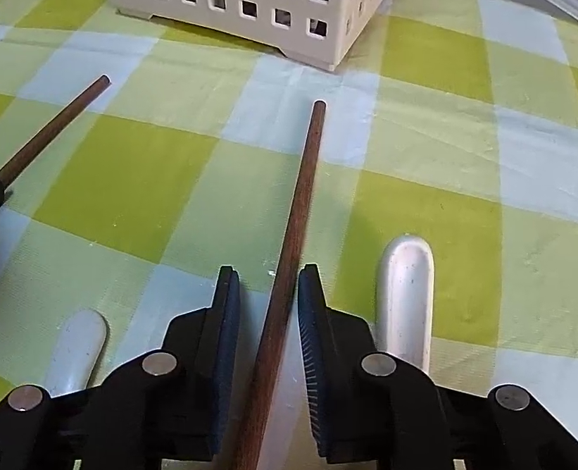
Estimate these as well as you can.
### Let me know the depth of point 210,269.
13.7cm.

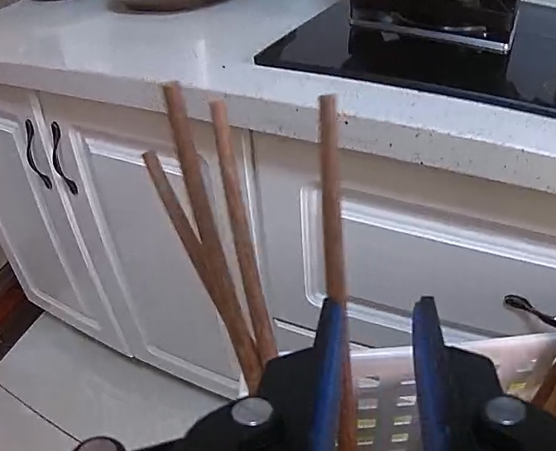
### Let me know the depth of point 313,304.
68.4cm.

